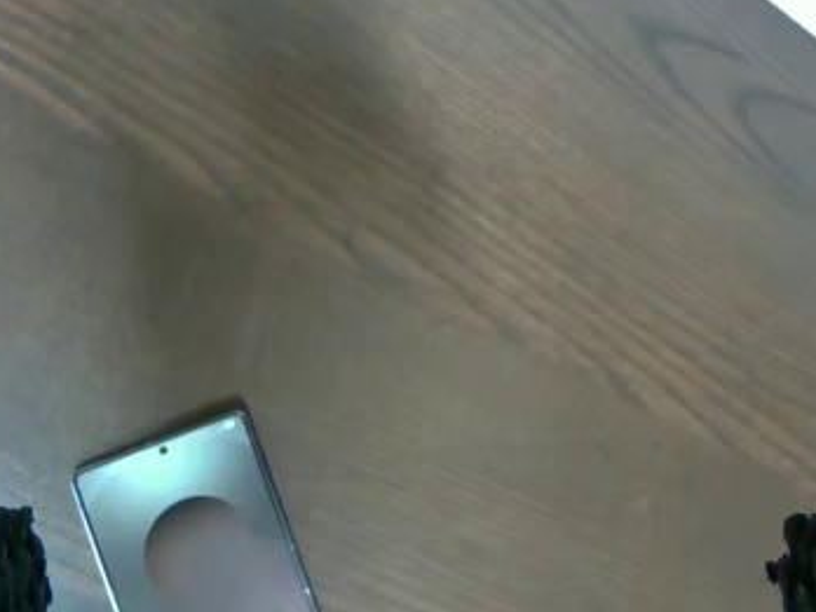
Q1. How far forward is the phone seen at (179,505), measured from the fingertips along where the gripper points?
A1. approximately 7.5 inches

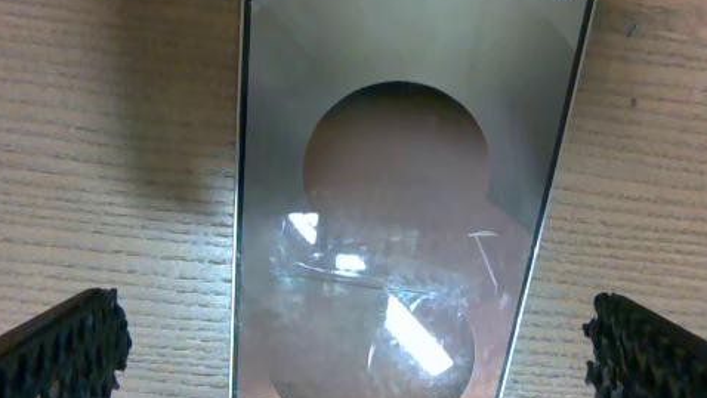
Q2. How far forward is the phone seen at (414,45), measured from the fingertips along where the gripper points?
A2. approximately 1.7 inches

